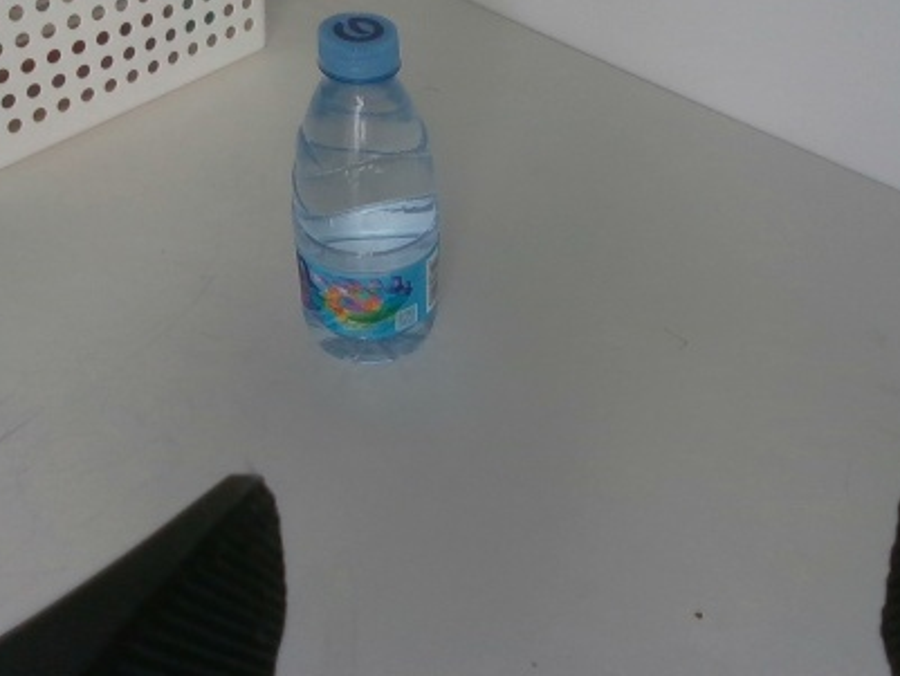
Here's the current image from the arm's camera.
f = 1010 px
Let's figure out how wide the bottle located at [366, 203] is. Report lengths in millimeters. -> 59 mm
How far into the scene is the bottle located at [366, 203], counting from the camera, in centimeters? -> 42.5 cm
